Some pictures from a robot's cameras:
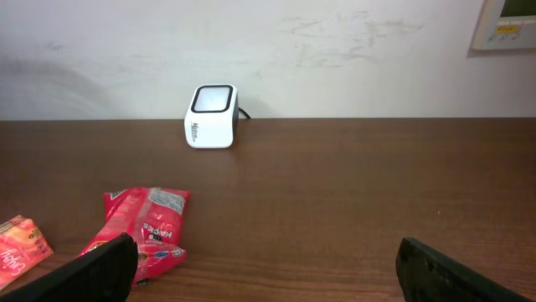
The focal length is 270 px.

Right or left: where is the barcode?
left

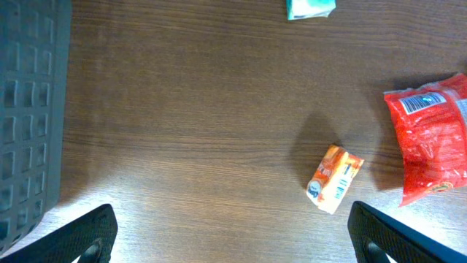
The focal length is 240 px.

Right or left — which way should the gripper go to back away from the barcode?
left

